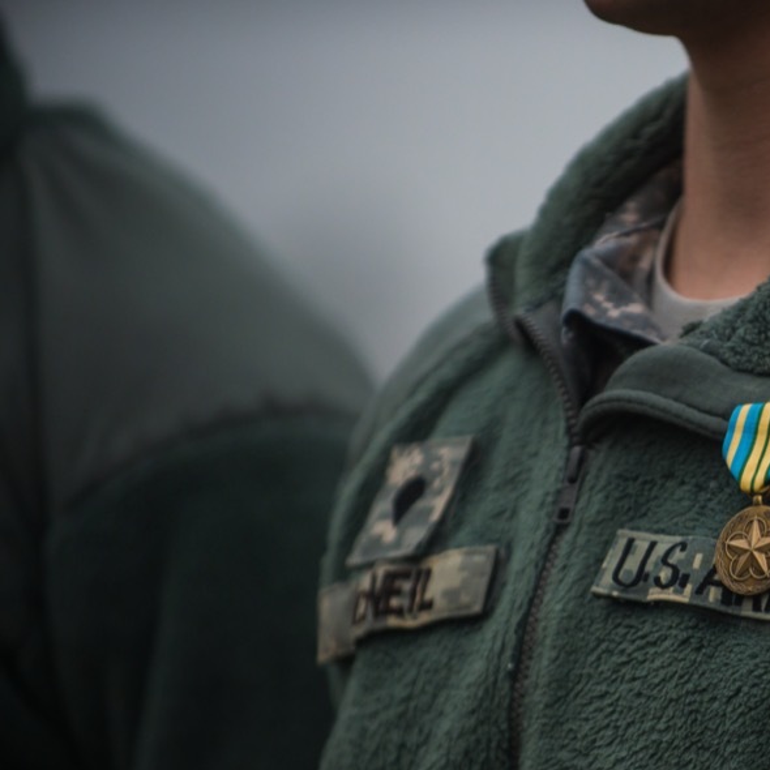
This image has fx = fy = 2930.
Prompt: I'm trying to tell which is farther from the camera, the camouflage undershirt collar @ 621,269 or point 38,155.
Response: point 38,155

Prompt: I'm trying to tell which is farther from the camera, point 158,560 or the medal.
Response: point 158,560

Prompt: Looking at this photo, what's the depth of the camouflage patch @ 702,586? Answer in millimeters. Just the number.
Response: 1164

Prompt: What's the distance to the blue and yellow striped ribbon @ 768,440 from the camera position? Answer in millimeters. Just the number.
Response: 1157

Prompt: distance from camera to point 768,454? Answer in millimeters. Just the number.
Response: 1155

